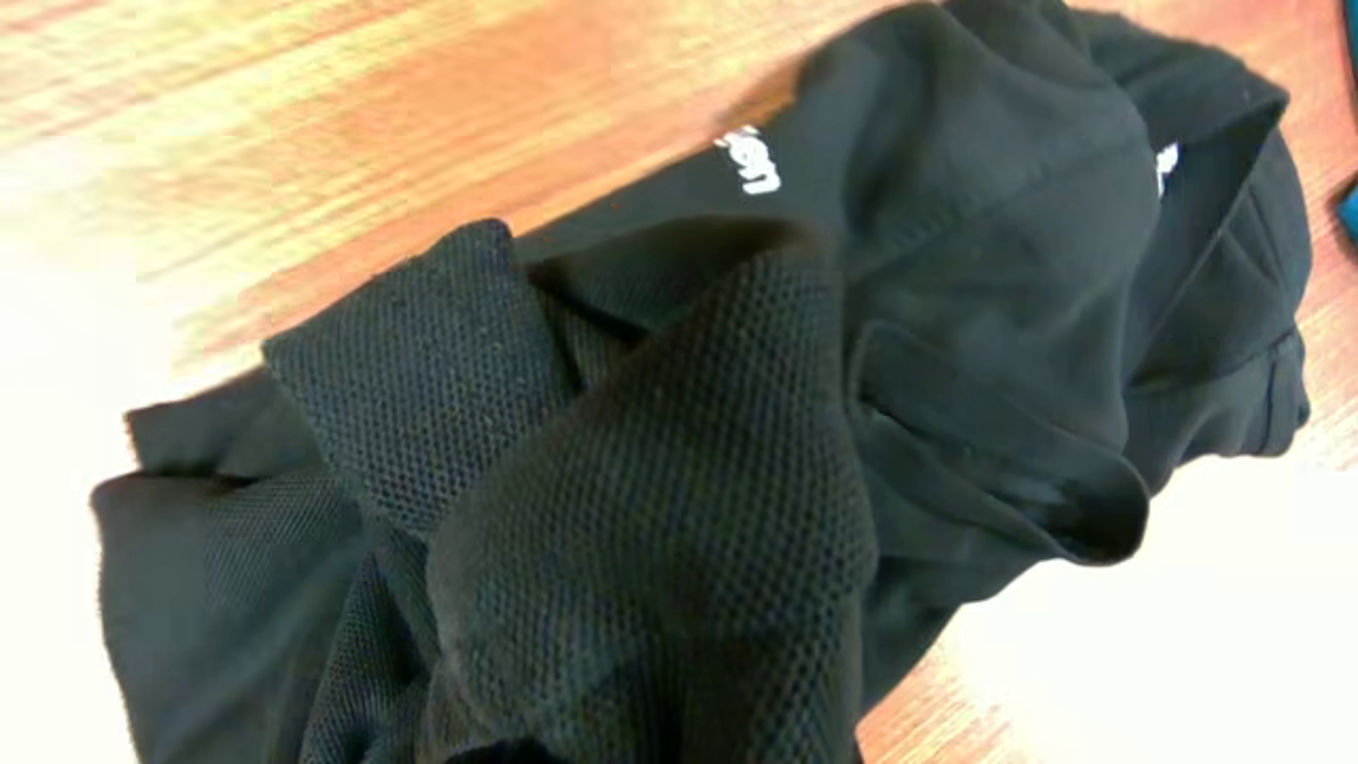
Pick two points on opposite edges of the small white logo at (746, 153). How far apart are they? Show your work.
Physical size ≈ 1.9 cm
Edge pixels: (734, 132), (769, 192)
Apparent size = sqrt((769 - 734)^2 + (192 - 132)^2) = 69 px
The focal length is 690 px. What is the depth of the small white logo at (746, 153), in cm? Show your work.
Depth = focal length * physical size / apparent size = 690 * 1.9 / 69 = 19.0 cm
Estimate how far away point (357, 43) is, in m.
0.191
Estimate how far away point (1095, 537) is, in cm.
22.4
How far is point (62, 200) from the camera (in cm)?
16.8
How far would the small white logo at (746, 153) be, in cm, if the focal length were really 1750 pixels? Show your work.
Depth = focal length * physical size / apparent size = 1750 * 1.9 / 69 = 48.2 cm
